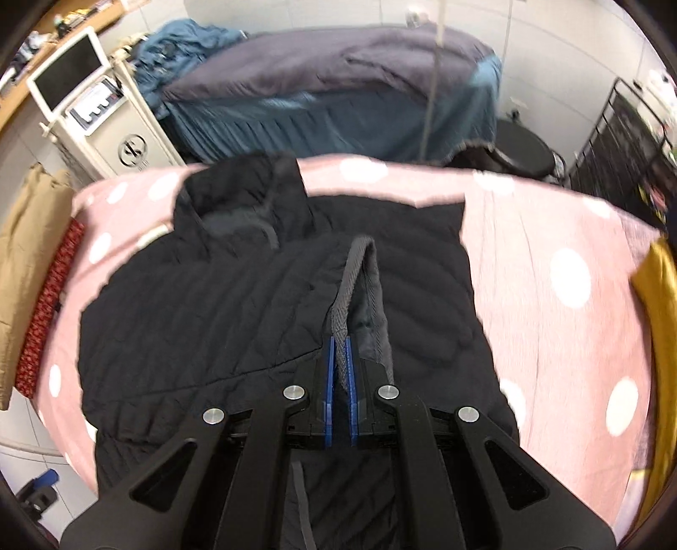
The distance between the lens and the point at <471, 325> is 18.2 centimetres.
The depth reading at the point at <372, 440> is 6.3 centimetres.
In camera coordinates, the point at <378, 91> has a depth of 50.3 centimetres.
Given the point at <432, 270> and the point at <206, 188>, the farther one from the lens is the point at <206, 188>.
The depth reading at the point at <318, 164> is 35.7 centimetres.
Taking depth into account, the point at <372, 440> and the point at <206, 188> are 34.2 centimetres apart.
